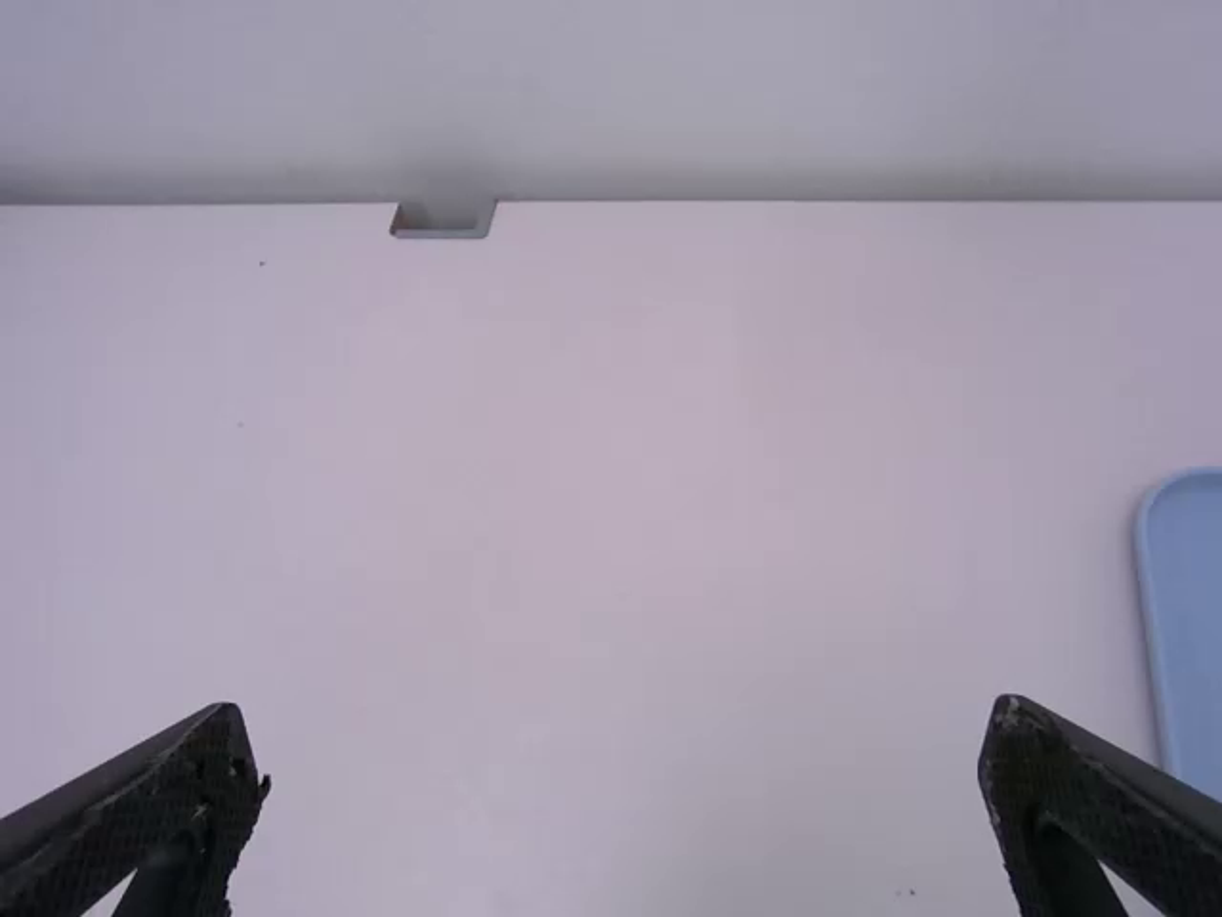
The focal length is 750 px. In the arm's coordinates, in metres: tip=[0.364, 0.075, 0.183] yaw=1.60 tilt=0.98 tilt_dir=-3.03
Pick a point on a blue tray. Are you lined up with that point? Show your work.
Blue tray: pixel (1177, 533)
Where the gripper would land if lowered vertically: (694, 842)
Error right in the image ≈ 0.211 m
Error up in the image ≈ 0.113 m
Image right, in the arm's axes = (cos(yaw), sin(yaw)) = (cos(1.60), sin(1.60)) = (-0.029, 1.000)
Image up, in the arm's axes = (-sin(yaw), cos(yaw)) = (-1.000, -0.029)
Move = error right × image right + error up × image up = 0.211 × (-0.029, 1.000) + 0.113 × (-1.000, -0.029) = (-0.119, 0.208) m
Target = tip + move = (0.364, 0.075) + (-0.119, 0.208) = (0.245, 0.283) m
Length of the move = √((-0.119)² + 0.208²) = 0.240 m
Lined up (within 0.02 m)? 0.240 ≥ 0.02, so no
